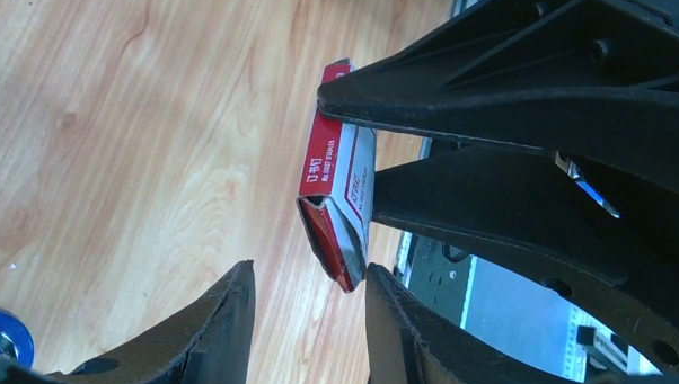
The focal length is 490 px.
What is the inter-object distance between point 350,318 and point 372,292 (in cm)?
22.9

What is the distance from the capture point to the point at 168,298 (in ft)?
0.775

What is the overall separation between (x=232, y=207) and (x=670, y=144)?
209 millimetres

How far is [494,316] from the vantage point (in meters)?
0.524

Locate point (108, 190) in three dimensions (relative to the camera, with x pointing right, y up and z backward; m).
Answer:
(-0.105, 0.000, -0.215)

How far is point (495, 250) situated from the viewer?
0.160 meters

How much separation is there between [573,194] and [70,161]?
7.76 inches

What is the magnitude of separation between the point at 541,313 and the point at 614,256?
538 millimetres

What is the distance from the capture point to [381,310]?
111 millimetres

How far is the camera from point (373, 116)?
0.147 m

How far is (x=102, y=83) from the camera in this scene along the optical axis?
0.705 feet

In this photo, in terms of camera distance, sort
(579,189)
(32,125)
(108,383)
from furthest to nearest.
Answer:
1. (32,125)
2. (579,189)
3. (108,383)

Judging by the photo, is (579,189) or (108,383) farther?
(579,189)

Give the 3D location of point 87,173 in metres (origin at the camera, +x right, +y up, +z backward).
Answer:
(-0.111, 0.008, -0.208)

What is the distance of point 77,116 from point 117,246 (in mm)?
60

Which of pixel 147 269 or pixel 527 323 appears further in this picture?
pixel 527 323

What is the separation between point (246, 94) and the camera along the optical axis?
0.279m

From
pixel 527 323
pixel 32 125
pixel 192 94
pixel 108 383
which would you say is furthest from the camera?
pixel 527 323

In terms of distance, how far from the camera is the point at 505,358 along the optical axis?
0.081 meters

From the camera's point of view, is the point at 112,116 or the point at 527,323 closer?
the point at 112,116

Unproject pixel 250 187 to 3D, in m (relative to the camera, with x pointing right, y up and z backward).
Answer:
(-0.051, 0.002, -0.279)

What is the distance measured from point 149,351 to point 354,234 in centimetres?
7.4

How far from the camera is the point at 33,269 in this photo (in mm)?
190
